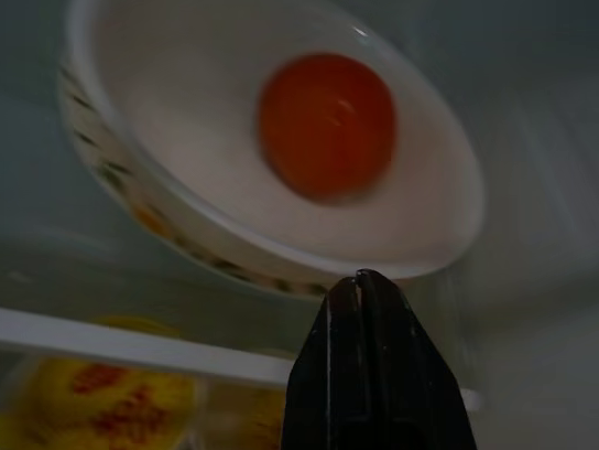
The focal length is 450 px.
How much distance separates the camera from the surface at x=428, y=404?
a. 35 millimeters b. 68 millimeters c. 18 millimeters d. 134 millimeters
b.
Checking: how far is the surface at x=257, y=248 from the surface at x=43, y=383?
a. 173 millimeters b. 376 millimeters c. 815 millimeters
a.
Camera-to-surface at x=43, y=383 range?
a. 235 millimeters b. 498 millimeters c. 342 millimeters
a.
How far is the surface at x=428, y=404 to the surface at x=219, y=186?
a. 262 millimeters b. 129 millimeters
b.
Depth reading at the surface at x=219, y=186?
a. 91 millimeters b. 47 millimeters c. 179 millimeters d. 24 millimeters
c.
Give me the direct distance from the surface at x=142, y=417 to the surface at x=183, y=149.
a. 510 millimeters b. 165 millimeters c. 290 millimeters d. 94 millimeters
b.
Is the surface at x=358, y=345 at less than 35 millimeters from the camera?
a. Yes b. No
b.
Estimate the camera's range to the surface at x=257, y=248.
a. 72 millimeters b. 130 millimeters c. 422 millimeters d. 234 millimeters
b.
